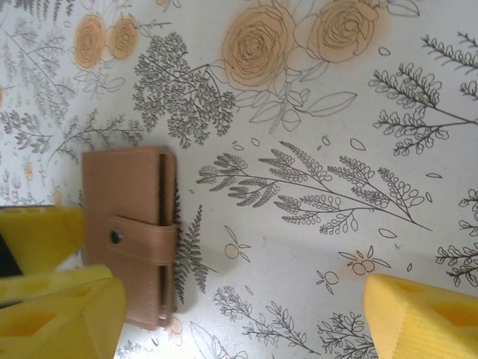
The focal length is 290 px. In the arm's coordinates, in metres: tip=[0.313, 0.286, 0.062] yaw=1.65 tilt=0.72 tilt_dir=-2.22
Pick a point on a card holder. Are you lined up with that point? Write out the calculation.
Card holder: at (128, 183)
Where the gripper would land if lowered vertically: (301, 258)
Gap right in the image ~ -0.099 m
Gap up in the image ~ 0.036 m
Image right, in the arm's axes = (cos(yaw), sin(yaw)) = (cos(1.65), sin(1.65)) = (-0.079, 0.997)
Image up, in the arm's axes = (-sin(yaw), cos(yaw)) = (-0.997, -0.079)
Move = gap right * image right + gap up * image up = -0.099 * (-0.079, 0.997) + 0.036 * (-0.997, -0.079) = (-0.028, -0.102) m
Goal = tip + move = (0.313, 0.286) + (-0.028, -0.102) = (0.285, 0.184) m
Distance to move = sqrt((-0.028)**2 + (-0.102)**2) = 0.106 m
Lined up (within 0.02 m)? 0.106 >= 0.02, so no
